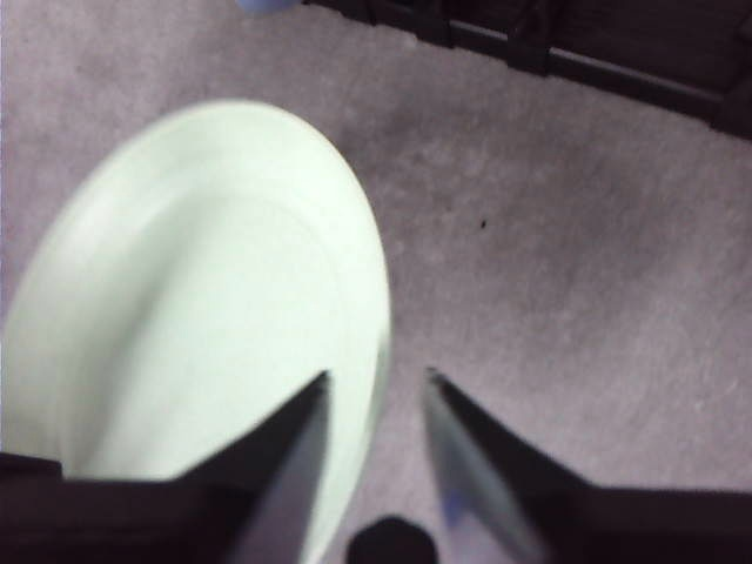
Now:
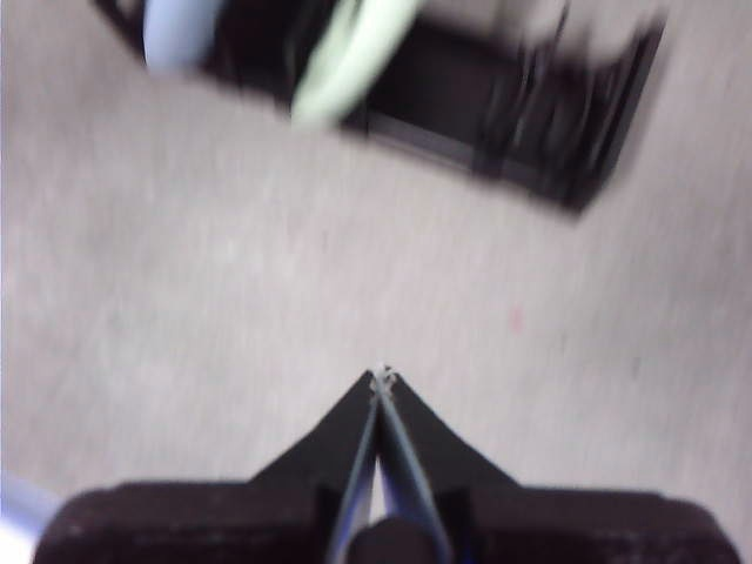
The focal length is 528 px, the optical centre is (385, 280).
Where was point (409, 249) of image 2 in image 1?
[606, 236]
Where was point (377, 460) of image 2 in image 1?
on the gripper
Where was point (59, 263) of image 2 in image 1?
hidden
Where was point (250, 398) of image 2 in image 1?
[394, 417]
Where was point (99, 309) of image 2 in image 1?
hidden
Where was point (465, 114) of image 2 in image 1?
[713, 16]
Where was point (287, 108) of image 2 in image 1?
[432, 32]
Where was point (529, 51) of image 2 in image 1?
out of view
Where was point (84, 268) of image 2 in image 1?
hidden
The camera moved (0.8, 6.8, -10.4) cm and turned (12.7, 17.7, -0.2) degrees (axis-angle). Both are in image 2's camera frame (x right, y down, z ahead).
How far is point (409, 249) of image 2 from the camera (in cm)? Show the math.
Match in image 1: (606, 236)
Lens distortion: small
With the camera's turn undone = (606, 236) rotated by (-12.7, -17.7, 0.2) degrees = (431, 354)
Parallax in y = 354 - 249 = 105 px
Pixels from centre = 354 - 280 = 74 px
Depth = (focal length · move down - pixels from centre · move ahead) / parallax = (528 · 6.8 - 74 · (-10.4)) / 105 = (3590.4 - (-769.6)) / 105 = 4360 / 105 = 41.5 cm
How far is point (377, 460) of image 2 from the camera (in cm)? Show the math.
Match in image 1: it moves with the camera, so can't triangulate
Depth by eye ≈ 12.8 cm
